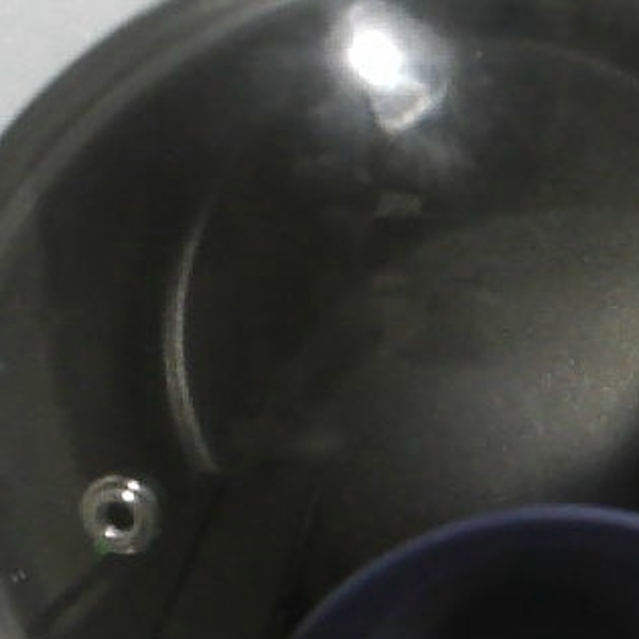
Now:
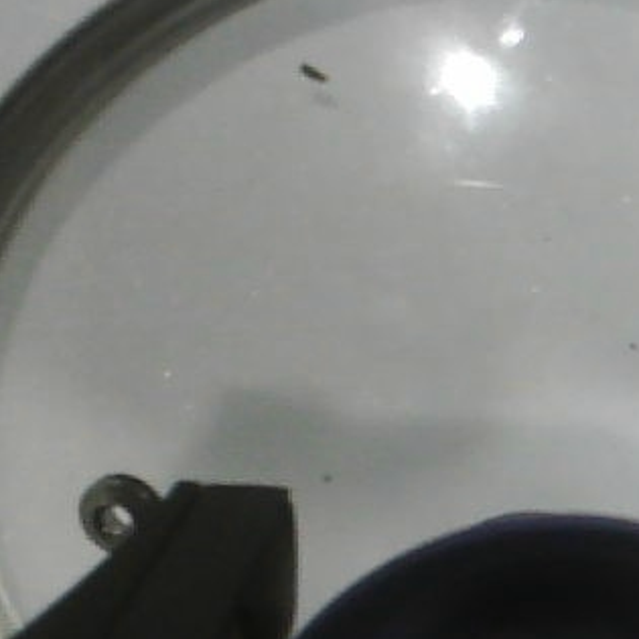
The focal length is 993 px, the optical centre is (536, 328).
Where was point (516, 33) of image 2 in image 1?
out of view
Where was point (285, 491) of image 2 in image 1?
on the gripper
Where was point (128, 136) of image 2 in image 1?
out of view
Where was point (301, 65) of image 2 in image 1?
out of view
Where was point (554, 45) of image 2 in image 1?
out of view
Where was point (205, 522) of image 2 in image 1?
on the gripper
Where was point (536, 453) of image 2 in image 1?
out of view
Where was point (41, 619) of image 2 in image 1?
on the gripper
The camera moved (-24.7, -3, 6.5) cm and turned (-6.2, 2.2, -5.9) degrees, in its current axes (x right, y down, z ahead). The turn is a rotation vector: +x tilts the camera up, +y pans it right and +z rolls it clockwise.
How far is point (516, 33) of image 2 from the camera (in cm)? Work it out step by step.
In image 1: out of view, so can't triangulate
Estimated depth ≈ 13.0 cm
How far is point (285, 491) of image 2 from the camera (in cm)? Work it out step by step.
In image 1: it moves with the camera, so can't triangulate
Estimated depth ≈ 10.3 cm
